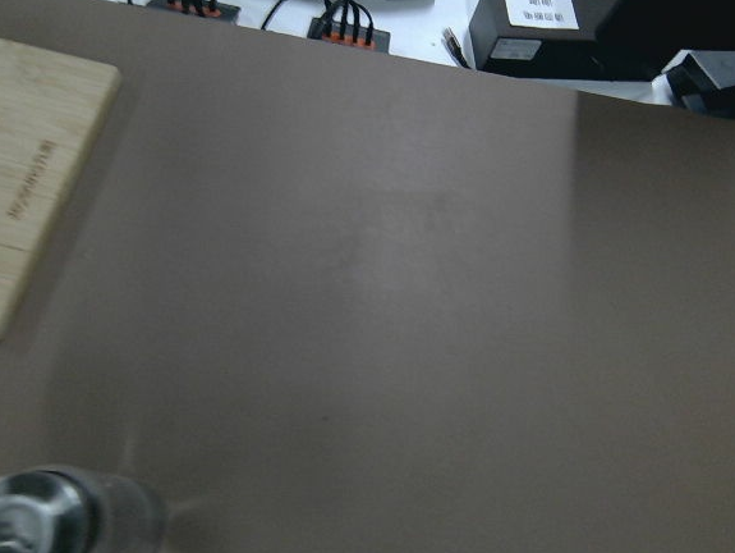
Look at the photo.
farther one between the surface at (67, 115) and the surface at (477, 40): the surface at (477, 40)
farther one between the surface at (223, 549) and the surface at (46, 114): the surface at (46, 114)
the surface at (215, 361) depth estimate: 44 centimetres
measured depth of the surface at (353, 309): 47 centimetres
